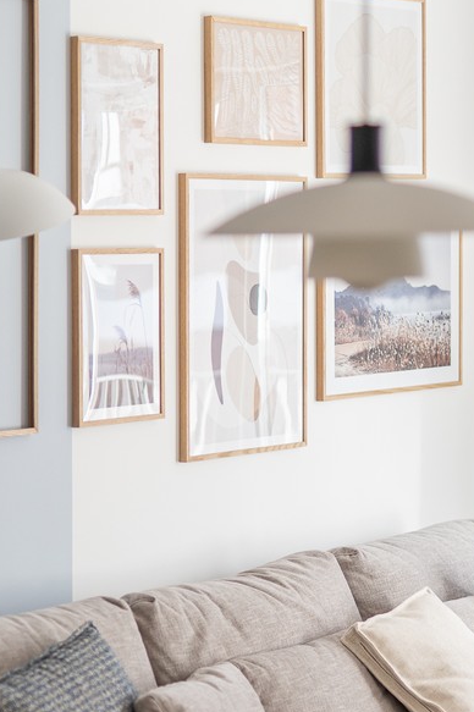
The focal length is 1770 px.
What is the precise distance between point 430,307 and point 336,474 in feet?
2.26

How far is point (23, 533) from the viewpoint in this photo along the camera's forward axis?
4.20 m

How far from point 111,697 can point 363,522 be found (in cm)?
178

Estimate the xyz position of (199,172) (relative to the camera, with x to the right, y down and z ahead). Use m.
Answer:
(-0.10, -0.48, 4.69)

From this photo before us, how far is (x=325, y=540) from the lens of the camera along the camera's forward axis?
5161mm

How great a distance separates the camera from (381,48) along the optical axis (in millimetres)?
5344

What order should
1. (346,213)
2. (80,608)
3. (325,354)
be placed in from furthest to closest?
(325,354) → (80,608) → (346,213)

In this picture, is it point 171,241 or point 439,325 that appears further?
point 439,325

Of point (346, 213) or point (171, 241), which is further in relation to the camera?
point (171, 241)

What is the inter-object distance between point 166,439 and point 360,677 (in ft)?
2.61

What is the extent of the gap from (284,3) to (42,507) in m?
1.64

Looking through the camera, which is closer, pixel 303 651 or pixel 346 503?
pixel 303 651

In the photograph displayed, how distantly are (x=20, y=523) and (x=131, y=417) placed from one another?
0.44 m

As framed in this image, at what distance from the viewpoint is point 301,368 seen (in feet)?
16.5

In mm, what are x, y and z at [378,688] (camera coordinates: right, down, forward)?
(359, 844, 4452)

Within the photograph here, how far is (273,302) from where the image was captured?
493 cm

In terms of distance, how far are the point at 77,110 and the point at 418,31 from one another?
1566 mm

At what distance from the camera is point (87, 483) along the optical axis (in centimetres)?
437

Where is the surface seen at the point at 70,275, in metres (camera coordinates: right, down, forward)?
(-0.40, -0.19, 4.31)

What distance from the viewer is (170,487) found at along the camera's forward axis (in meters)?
4.61

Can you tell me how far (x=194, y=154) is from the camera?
4695mm

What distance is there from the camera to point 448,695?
441cm

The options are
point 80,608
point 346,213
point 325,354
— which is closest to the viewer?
point 346,213
